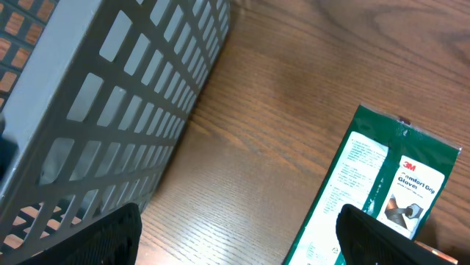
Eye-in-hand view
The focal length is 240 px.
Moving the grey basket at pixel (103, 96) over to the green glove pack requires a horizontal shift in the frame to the right.
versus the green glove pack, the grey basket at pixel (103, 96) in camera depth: closer
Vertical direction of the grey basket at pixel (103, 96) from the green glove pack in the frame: up
